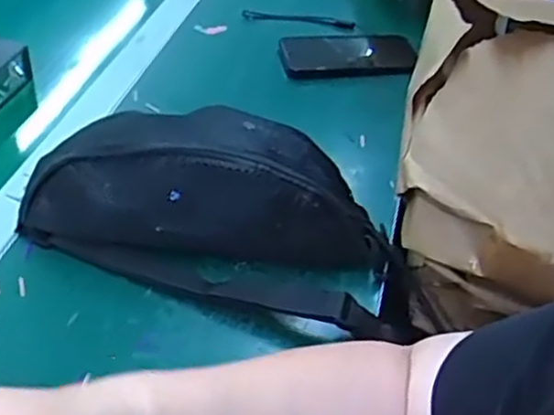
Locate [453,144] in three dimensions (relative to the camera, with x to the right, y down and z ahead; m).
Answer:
(0.140, -0.050, 0.572)

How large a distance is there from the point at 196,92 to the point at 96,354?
1.174ft

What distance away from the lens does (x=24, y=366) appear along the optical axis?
1.661ft

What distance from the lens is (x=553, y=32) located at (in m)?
0.66

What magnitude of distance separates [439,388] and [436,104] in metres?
0.28

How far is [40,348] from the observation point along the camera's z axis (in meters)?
0.52

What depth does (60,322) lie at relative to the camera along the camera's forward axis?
1.767 ft

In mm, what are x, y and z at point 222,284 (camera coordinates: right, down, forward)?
(-42, 60, 561)

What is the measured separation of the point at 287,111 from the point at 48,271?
0.31m

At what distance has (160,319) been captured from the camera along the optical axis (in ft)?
1.77

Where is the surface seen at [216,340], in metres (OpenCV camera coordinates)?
(-0.044, 0.098, 0.534)

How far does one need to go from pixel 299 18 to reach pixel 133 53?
208 millimetres

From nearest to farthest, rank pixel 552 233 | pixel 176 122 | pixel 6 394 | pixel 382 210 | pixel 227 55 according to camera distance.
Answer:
1. pixel 6 394
2. pixel 552 233
3. pixel 176 122
4. pixel 382 210
5. pixel 227 55

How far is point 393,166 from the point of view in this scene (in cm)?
68.1

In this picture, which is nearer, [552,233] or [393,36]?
[552,233]

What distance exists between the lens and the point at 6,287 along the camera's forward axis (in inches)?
21.91

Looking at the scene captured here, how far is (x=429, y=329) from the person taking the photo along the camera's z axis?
0.61 metres

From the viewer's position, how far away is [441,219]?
1.742ft

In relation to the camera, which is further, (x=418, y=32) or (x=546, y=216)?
(x=418, y=32)

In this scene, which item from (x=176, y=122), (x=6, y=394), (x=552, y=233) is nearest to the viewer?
(x=6, y=394)

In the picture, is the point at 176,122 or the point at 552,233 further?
the point at 176,122

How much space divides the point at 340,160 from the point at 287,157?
15.1 cm

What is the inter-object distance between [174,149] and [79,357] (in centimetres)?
16.3
